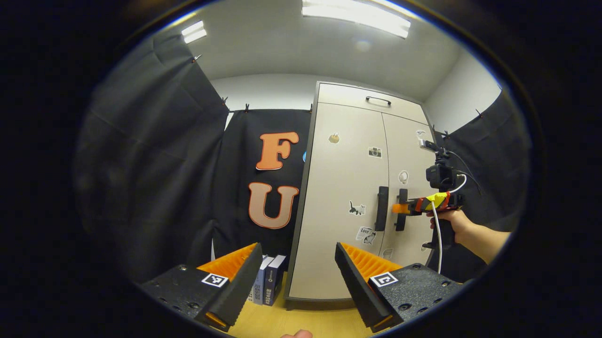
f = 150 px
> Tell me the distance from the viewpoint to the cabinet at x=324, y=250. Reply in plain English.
Relative to the camera, the cabinet at x=324, y=250 sits at a depth of 371 mm.
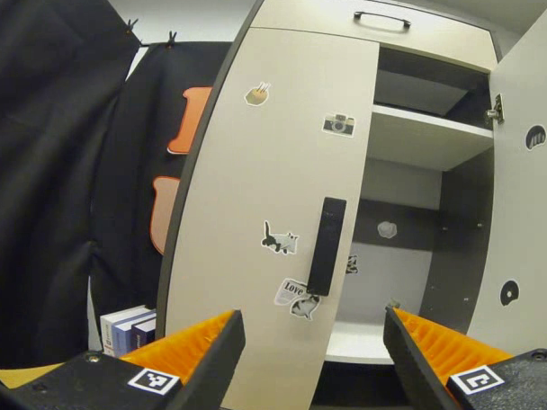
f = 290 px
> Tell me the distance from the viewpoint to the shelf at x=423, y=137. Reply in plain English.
Relative to the camera, the shelf at x=423, y=137 sits at a depth of 459 mm.
